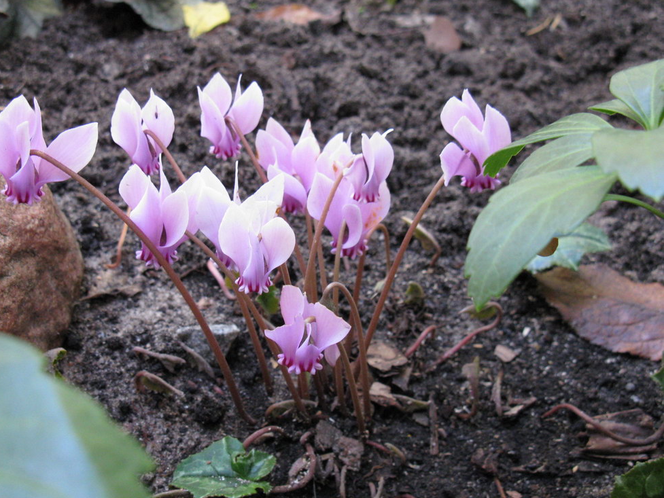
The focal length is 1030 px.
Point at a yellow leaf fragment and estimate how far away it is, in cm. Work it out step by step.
Position in the image: (205, 16)
Endpoints: (184, 22), (229, 11)
Apparent span = √((229 − 184)² + (22 − 11)²) = 46 px
Physical span ≈ 2.3 cm
Distance from the camera = focal length × physical span ÷ apparent span = 1030 × 2.3 ÷ 46 = 51.5 cm
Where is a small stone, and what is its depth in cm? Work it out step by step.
Position in the image: (201, 342)
Endpoints: (179, 340), (237, 337)
Apparent span = √((237 − 179)² + (340 − 337)²) = 58 px
Physical span ≈ 1.9 cm
Distance from the camera = focal length × physical span ÷ apparent span = 1030 × 1.9 ÷ 58 = 33.7 cm
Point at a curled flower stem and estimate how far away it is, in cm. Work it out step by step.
Position in the image: (172, 277)
Endpoints: (37, 149), (255, 423)
Apparent span = √((255 − 37)² + (423 − 149)²) = 350 px
Physical span ≈ 9.7 cm
Distance from the camera = focal length × physical span ÷ apparent span = 1030 × 9.7 ÷ 350 = 28.5 cm
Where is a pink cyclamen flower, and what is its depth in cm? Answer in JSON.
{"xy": [19, 143], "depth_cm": 25.7}
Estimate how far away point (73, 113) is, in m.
0.43
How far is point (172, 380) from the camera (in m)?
0.33
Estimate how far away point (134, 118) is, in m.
0.28
